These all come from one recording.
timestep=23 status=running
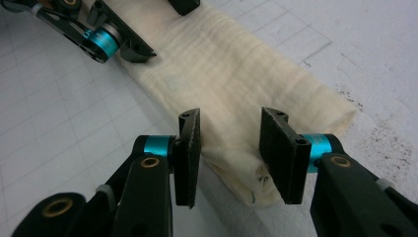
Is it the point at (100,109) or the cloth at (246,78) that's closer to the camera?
The nearer one is the cloth at (246,78).

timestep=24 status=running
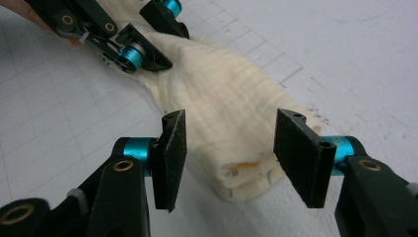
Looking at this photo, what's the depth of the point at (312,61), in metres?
The depth is 0.165 m.

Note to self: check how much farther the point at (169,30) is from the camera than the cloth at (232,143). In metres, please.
Depth difference is 0.066 m.

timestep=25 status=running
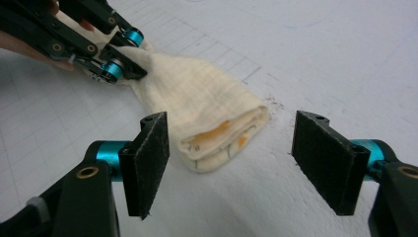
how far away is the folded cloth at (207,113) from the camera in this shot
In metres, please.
It's 0.129 m away.

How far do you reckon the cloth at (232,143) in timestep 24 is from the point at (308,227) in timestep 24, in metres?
It's about 0.062 m.

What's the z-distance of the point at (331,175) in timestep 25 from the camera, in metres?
Depth: 0.077 m.

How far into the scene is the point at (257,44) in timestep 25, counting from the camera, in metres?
The depth is 0.213 m.

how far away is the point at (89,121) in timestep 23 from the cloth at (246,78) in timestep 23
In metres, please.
Best guess: 0.101 m.

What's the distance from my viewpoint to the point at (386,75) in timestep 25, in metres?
About 0.170 m.

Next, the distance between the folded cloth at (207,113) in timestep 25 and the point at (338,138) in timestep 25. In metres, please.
0.072 m or so.

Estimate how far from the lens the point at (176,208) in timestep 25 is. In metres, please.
Roughly 0.136 m.

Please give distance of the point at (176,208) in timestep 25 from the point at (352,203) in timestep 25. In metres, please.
Straight line: 0.098 m.

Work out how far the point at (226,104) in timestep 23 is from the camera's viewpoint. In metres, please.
Estimated at 0.109 m.

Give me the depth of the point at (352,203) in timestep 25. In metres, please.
It's roughly 0.072 m from the lens.

